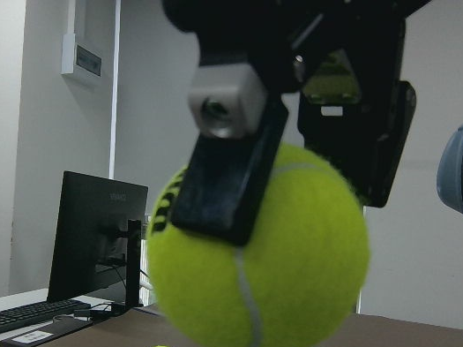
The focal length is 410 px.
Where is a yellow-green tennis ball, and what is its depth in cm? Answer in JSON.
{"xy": [265, 299], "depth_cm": 10.9}
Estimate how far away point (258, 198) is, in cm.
10.5
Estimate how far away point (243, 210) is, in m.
0.103
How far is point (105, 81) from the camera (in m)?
2.837
